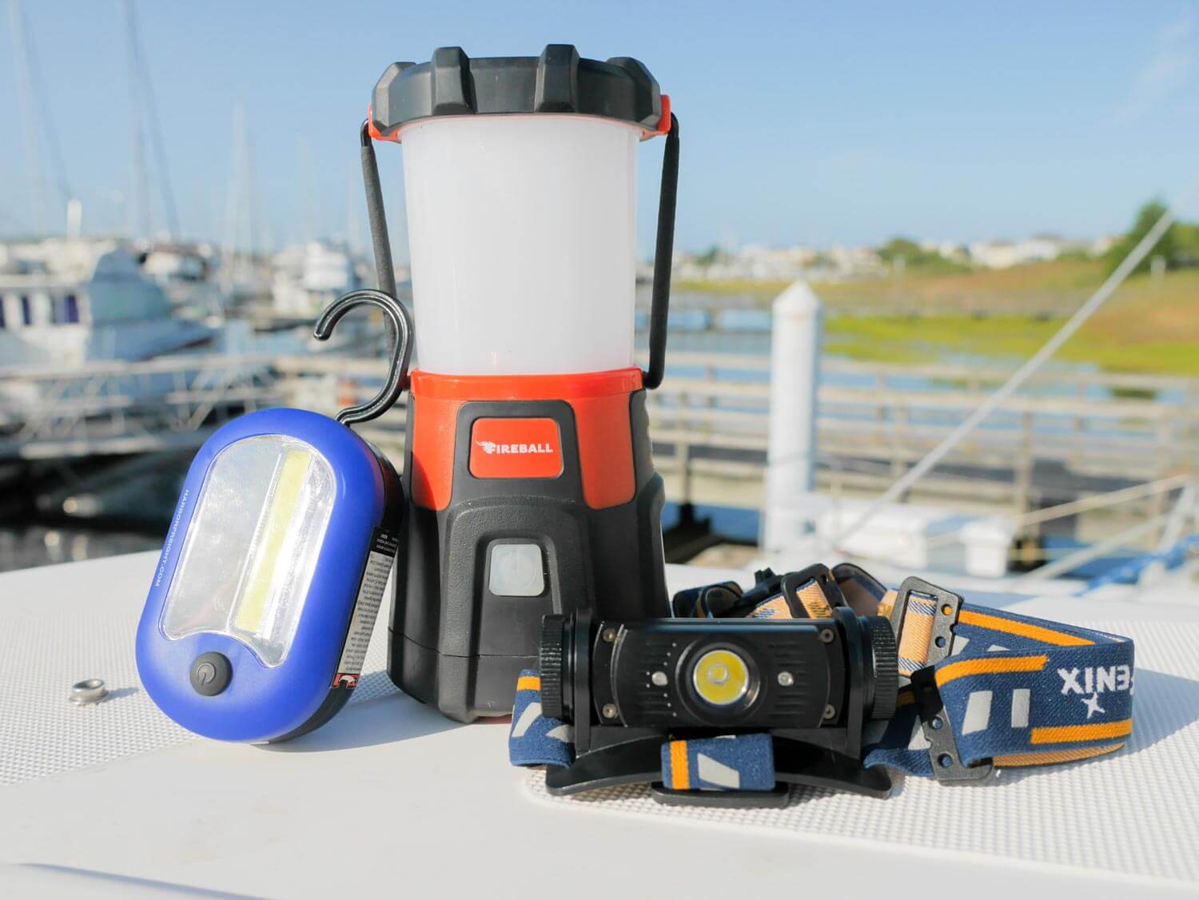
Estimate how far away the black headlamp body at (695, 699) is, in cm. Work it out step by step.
Edge pixels: (541, 701), (895, 701)
Real size ≈ 8.4 cm
Size in pixels = 895 − 541 = 354 px
Focal length ≈ 1020 px
Distance = focal length × real size ÷ size in pixels = 1020 × 8.4 ÷ 354 = 24.2 cm
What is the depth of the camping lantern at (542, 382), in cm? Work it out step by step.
Edge pixels: (508, 59), (508, 714)
Real size ≈ 18.0 cm
Size in pixels = 714 − 59 = 655 px
Distance = focal length × real size ÷ size in pixels = 1020 × 18.0 ÷ 655 = 28.0 cm
